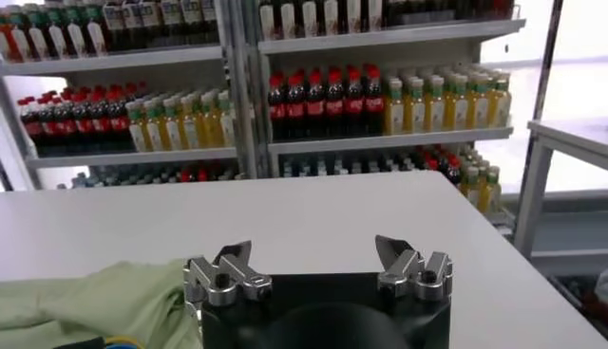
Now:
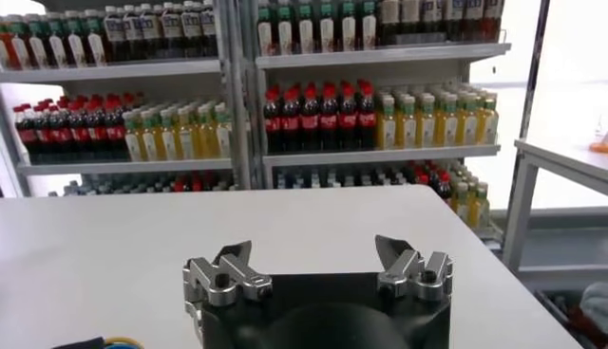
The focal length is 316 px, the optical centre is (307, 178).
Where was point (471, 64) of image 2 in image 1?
[483, 44]
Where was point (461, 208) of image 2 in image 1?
[471, 193]
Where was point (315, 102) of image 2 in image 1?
[320, 88]
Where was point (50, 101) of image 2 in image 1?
[54, 93]
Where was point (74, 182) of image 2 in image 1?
[82, 174]
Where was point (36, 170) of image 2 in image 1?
[44, 163]
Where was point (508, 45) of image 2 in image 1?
[522, 22]
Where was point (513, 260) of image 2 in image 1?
[526, 245]
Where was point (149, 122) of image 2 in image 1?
[152, 112]
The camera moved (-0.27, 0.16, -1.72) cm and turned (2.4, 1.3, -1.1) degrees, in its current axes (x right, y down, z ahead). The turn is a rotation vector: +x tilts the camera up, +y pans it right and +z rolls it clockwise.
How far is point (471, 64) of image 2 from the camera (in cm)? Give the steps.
In image 1: (483, 44)
Lens distortion: small
Corrected for the turn = (483, 44) rotated by (-2.4, -1.3, 1.1) degrees = (473, 64)
Shift in x = 473 - 471 = 2 px, too small to triangulate
Depth: about 139.4 cm
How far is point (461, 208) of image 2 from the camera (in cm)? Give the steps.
In image 1: (471, 193)
Lens distortion: small
Corrected for the turn = (471, 193) rotated by (-2.4, -1.3, 1.1) degrees = (462, 209)
Shift in x = 462 - 461 = 1 px, too small to triangulate
Depth: about 121.4 cm
